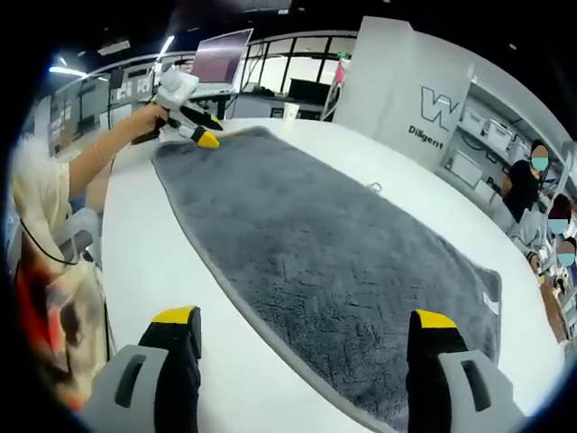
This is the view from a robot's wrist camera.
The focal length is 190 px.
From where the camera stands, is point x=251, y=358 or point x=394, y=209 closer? That would be point x=251, y=358.
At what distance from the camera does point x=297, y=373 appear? 110 millimeters or so.
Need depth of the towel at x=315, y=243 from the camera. 215 millimeters from the camera.
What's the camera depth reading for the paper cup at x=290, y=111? 764 millimeters or so.
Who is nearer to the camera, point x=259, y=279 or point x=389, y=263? Point x=259, y=279 is the nearer one.
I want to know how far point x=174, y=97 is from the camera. Approximately 232 millimeters.
